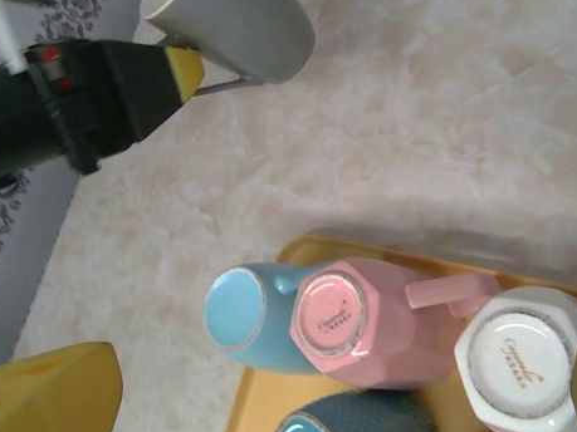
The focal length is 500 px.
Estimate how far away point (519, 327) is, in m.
0.23
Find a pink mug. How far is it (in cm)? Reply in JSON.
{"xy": [375, 324], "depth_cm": 26.7}
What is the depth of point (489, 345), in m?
0.23
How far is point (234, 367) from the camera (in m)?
0.44
